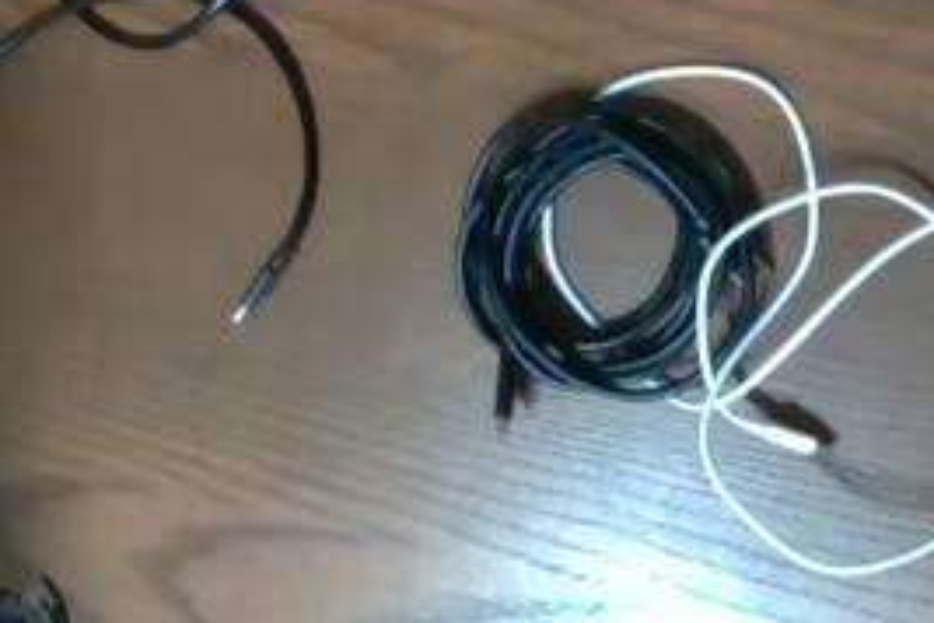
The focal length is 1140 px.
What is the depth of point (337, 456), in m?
0.448
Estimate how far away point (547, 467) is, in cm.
42.6
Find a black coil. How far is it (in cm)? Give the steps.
Pixel: (627, 134)
Opposite edges: (588, 102), (628, 397)
Span in pixels = sqrt((628 - 588)^2 + (397 - 102)^2) = 298 px
Physical span: about 10.5 cm
Distance from the camera = focal length * physical span / span in pixels = 1140 * 10.5 / 298 = 40.2 cm
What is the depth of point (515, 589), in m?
0.434
